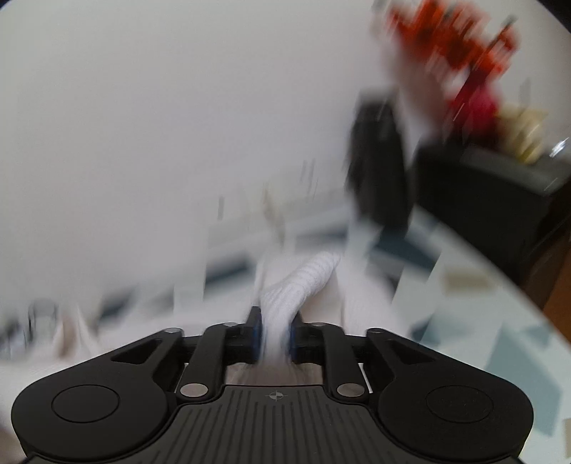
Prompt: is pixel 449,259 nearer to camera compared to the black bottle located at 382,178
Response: yep

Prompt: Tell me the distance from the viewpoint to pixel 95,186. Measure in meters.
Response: From where the picture was taken, pixel 95,186 is about 0.424 m away.

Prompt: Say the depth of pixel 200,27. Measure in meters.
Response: The distance from the camera to pixel 200,27 is 0.324 m.

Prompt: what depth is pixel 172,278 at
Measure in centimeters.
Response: The estimated depth of pixel 172,278 from the camera is 53.5 cm.

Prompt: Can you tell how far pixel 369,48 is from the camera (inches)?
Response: From the lens, pixel 369,48 is about 14.9 in away.

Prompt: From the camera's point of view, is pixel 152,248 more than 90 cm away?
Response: nope

